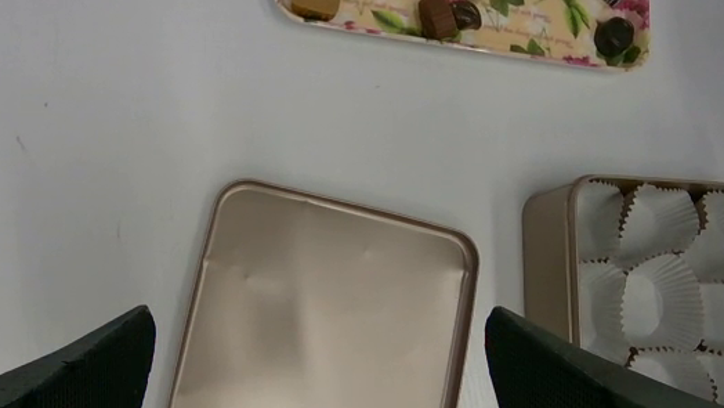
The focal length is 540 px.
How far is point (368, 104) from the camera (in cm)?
38.3
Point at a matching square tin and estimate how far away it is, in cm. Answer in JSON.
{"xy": [549, 255], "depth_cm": 36.8}
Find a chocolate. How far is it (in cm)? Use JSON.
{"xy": [437, 17], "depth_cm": 37.3}
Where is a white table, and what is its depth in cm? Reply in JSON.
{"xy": [54, 130], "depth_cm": 33.8}
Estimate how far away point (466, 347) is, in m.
0.382
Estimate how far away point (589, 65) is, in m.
0.415
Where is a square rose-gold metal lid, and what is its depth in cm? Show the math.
Pixel: (318, 339)
Edge pixels: (187, 318), (461, 370)
Size in pixels = sqrt((461 - 187)^2 + (370 - 318)^2) = 279 px
True size ≈ 19.0 cm
Distance = focal length * true size / size in pixels = 540 * 19.0 / 279 = 36.8 cm
